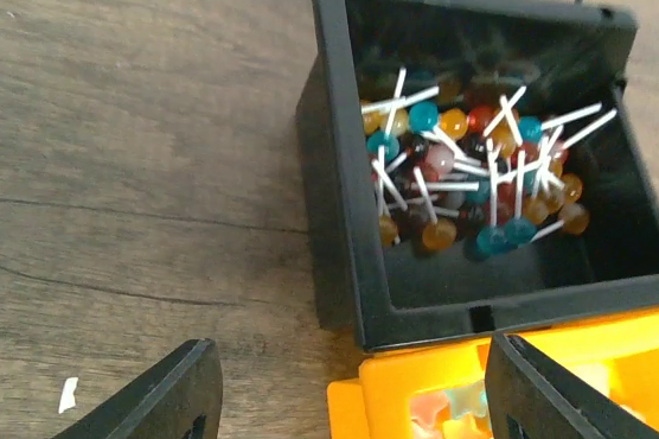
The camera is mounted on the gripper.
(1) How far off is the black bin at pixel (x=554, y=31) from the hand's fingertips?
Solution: 157 millimeters
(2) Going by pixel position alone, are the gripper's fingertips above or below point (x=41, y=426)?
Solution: above
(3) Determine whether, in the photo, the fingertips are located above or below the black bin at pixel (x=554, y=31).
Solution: below
